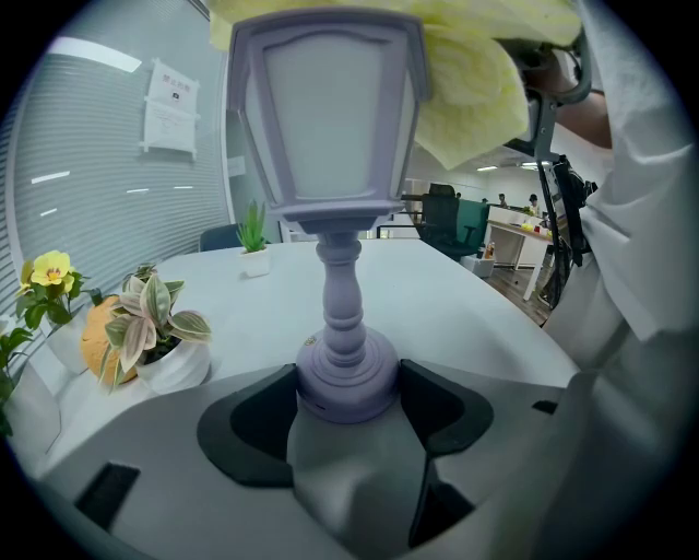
The surface at (402, 369) appears at a camera distance of 85 millimetres.
Of the lilac lamp at (327, 143) and the surface at (416, 178), nearest the camera position is the lilac lamp at (327, 143).
From the viewpoint of this photo, the surface at (319, 318) is 176 millimetres away.
The estimated depth of the surface at (334, 202) from the camera is 44 millimetres.
From where the picture was taken, the surface at (407, 365) is about 79 millimetres away.
